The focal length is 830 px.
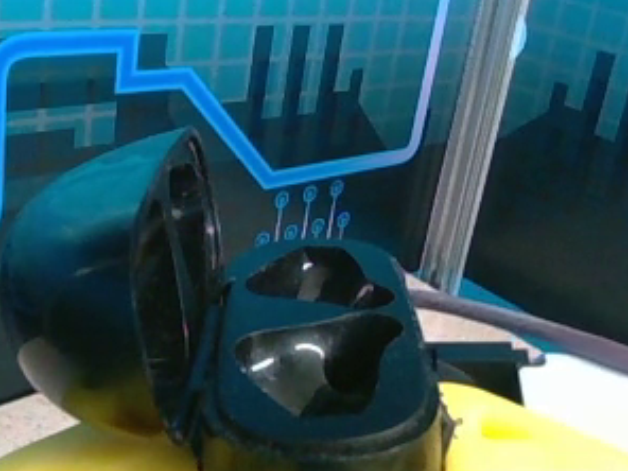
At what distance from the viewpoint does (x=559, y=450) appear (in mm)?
80

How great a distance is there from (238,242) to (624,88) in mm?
412

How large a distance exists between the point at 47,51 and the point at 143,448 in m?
0.537

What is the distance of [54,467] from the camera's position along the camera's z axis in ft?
0.251

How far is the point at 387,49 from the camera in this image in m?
0.811

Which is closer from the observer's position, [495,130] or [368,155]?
[368,155]

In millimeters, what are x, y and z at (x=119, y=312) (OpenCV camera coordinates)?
(-17, 7, 74)

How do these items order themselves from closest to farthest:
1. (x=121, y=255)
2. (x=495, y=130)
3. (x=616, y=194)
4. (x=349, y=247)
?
1. (x=121, y=255)
2. (x=349, y=247)
3. (x=616, y=194)
4. (x=495, y=130)

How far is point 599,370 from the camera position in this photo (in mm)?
255

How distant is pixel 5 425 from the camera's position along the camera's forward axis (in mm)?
642

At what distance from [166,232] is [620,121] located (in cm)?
81.8

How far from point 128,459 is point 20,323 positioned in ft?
0.052

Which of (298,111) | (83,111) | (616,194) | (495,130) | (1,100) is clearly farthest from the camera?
(495,130)

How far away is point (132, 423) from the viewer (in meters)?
0.078

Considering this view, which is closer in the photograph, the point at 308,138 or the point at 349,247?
the point at 349,247

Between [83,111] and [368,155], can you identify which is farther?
[368,155]

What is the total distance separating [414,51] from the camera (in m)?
0.841

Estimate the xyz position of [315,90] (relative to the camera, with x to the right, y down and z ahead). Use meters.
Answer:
(0.001, -0.137, 0.766)

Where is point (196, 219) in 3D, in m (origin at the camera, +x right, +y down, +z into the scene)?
(-0.013, -0.002, 0.095)

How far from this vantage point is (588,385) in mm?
247

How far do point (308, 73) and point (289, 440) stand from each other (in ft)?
2.293

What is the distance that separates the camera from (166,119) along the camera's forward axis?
0.661 m

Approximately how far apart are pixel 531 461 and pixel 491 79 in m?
0.862
